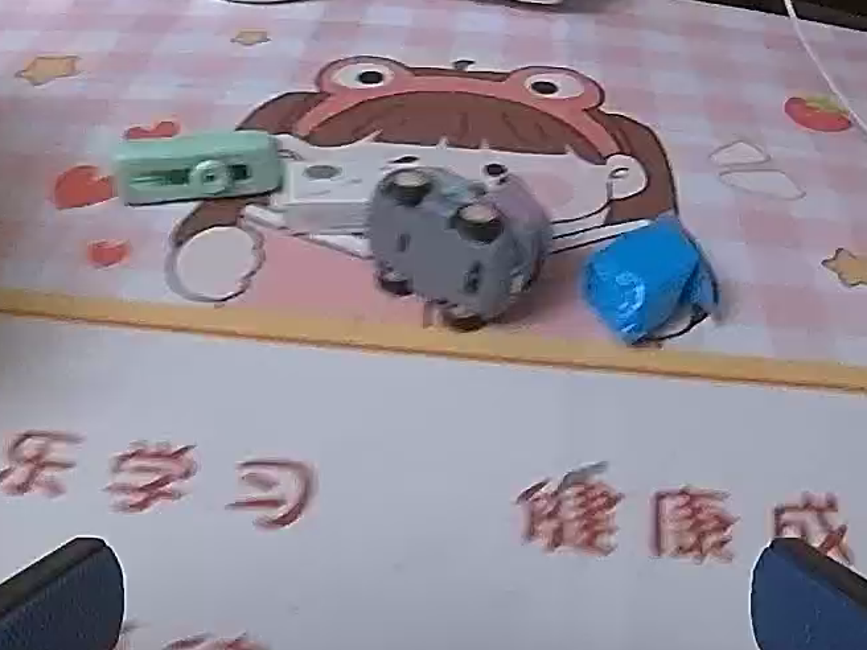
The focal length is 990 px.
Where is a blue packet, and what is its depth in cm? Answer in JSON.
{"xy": [648, 279], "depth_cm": 33.0}
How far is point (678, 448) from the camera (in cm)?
30.1
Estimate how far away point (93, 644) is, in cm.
11.4
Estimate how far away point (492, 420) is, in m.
0.308
